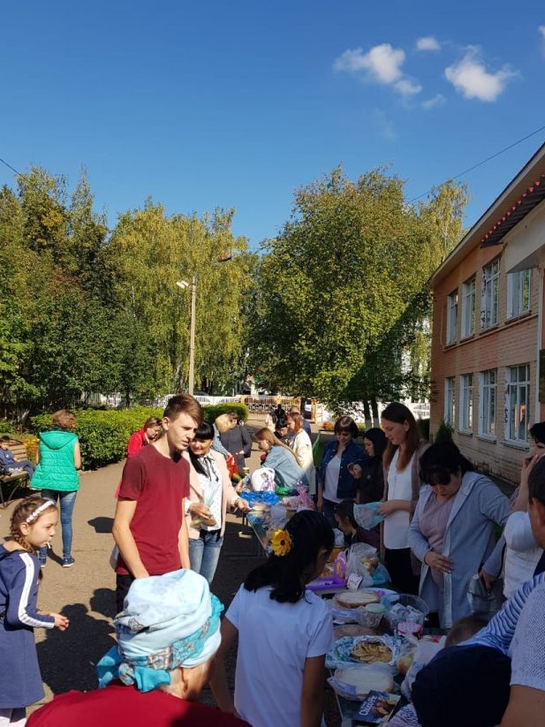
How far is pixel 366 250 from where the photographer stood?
880 inches

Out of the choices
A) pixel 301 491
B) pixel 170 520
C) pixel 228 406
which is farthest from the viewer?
pixel 228 406

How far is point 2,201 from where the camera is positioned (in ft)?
108

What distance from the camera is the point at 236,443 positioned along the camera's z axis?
10.8 meters

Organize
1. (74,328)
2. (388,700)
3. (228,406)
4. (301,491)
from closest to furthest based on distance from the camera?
1. (388,700)
2. (301,491)
3. (74,328)
4. (228,406)

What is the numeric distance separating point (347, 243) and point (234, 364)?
845 inches

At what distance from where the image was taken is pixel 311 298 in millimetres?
22726

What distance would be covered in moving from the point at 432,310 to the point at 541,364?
15445 mm

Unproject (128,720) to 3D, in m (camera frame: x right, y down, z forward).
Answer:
(-0.34, 0.84, 1.49)

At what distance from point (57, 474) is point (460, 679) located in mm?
6785

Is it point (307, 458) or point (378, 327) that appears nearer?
point (307, 458)

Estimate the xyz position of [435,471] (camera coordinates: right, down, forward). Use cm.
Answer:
(97, 64, 372)

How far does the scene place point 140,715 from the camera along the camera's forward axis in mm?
1509

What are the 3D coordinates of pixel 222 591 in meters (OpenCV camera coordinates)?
(-0.54, 2.43, 6.69)

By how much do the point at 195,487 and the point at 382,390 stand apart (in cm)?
1870

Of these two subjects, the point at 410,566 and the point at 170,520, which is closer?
the point at 170,520

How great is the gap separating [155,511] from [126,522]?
18 centimetres

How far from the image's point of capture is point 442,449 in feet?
12.5

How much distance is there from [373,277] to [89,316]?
10.7 metres

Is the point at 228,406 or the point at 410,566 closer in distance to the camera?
the point at 410,566

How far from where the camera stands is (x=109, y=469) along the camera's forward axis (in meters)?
16.7

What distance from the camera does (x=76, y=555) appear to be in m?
8.13

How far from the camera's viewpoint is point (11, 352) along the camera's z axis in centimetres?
2081
